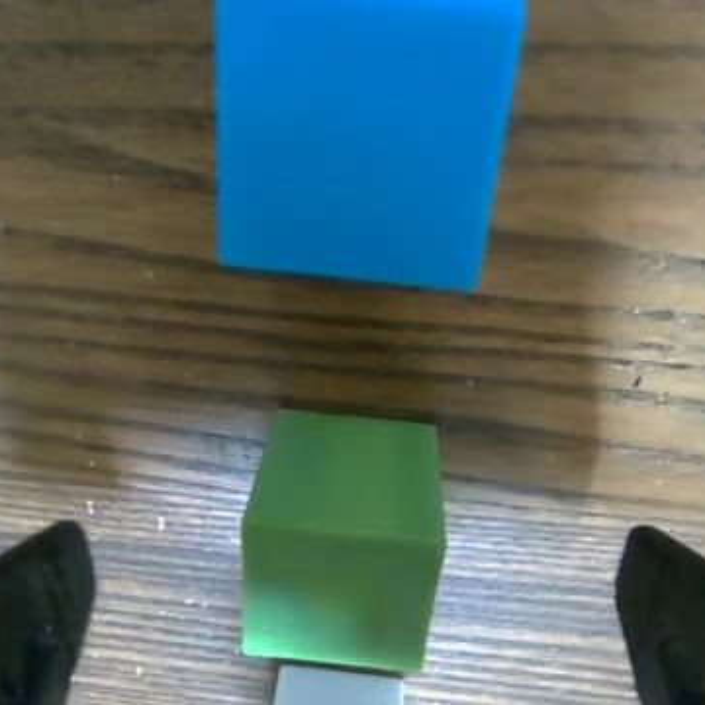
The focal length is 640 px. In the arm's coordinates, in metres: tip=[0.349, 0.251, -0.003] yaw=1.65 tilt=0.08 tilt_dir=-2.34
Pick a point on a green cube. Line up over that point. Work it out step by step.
Green cube: at (339, 564)
Going straight down, the gripper lands at: (355, 556)
Error right in the picture: about -0.001 m
Error up in the picture: about 0.011 m
Picture right, in the arm's axes = (cos(yaw), sin(yaw)) = (cos(1.65), sin(1.65)) = (-0.079, 0.997)
Picture up, in the arm's axes = (-sin(yaw), cos(yaw)) = (-0.997, -0.079)
Move = error right * picture right + error up * picture up = -0.001 * (-0.079, 0.997) + 0.011 * (-0.997, -0.079) = (-0.011, -0.002) m
Target = tip + move = (0.349, 0.251) + (-0.011, -0.002) = (0.338, 0.249) m
Length of the move = sqrt((-0.011)^2 + (-0.002)^2) = 0.011 m
Lined up to begin with (within 0.02 m)? 0.011 < 0.02, so yes
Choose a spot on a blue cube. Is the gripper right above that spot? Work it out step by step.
Blue cube: at (367, 130)
Going straight down, the gripper lands at: (355, 556)
Error right in the picture: about 0.000 m
Error up in the picture: about 0.064 m
Picture right, in the arm's axes = (cos(yaw), sin(yaw)) = (cos(1.65), sin(1.65)) = (-0.079, 0.997)
Picture up, in the arm's axes = (-sin(yaw), cos(yaw)) = (-0.997, -0.079)
Move = error right * picture right + error up * picture up = 0.000 * (-0.079, 0.997) + 0.064 * (-0.997, -0.079) = (-0.064, -0.005) m
Target = tip + move = (0.349, 0.251) + (-0.064, -0.005) = (0.285, 0.246) m
Length of the move = sqrt((-0.064)^2 + (-0.005)^2) = 0.064 m
Lined up (within 0.02 m)? 0.064 >= 0.02, so no
